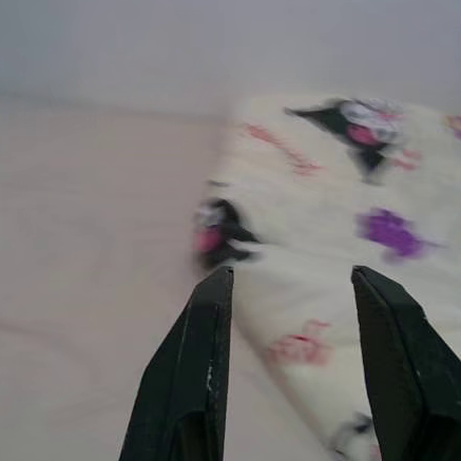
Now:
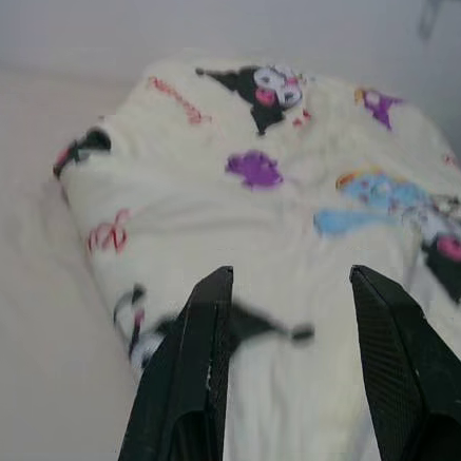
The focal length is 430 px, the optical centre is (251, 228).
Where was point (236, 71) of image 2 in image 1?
[321, 105]
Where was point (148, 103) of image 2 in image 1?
[251, 157]
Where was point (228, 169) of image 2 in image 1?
[361, 236]
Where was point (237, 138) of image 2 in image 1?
[352, 190]
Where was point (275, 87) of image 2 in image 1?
[366, 122]
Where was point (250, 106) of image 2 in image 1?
[346, 146]
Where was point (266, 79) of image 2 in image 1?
[354, 114]
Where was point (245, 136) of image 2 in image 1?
[357, 186]
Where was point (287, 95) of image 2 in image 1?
[380, 131]
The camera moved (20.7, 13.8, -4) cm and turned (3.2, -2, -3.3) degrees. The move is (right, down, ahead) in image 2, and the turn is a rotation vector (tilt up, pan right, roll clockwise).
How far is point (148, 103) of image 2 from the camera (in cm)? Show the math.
Same point in image 1: (251, 157)
Lens distortion: small
With the camera's turn undone = (251, 157) rotated by (-3.2, 2, 3.3) degrees = (269, 182)
Parallax in x = 269 - 148 = 121 px
Pixels from centre = 269 - 251 = 18 px
Depth = (focal length * move right - pixels from centre * move ahead) / parallax = (430 * 20.7 - 18 * (-4)) / 121 = (8901 - (-72)) / 121 = 8973 / 121 = 74.2 cm
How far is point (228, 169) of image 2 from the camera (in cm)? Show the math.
Same point in image 1: (361, 236)
Lens distortion: small
With the camera's turn undone = (361, 236) rotated by (-3.2, 2, 3.3) degrees = (376, 267)
Parallax in x = 376 - 228 = 148 px
Pixels from centre = 376 - 251 = 125 px
Depth = (focal length * move right - pixels from centre * move ahead) / parallax = (430 * 20.7 - 125 * (-4)) / 148 = (8901 - (-500)) / 148 = 9401 / 148 = 63.5 cm
